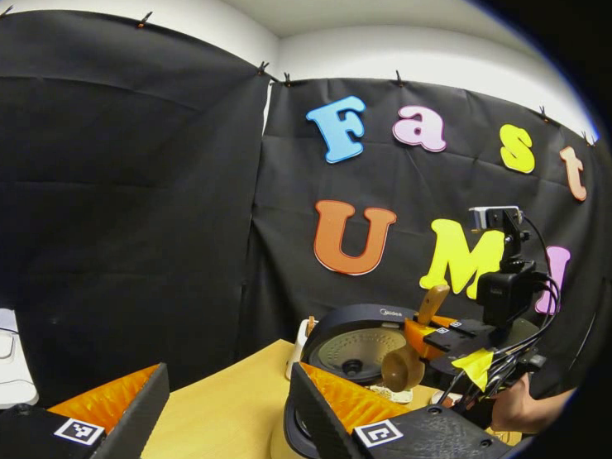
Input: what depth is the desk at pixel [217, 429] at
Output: 0.350 metres
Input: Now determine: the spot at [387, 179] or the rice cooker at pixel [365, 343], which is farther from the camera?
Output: The spot at [387, 179]
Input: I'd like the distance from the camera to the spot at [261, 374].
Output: 0.606 metres
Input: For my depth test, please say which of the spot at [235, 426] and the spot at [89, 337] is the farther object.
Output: The spot at [89, 337]
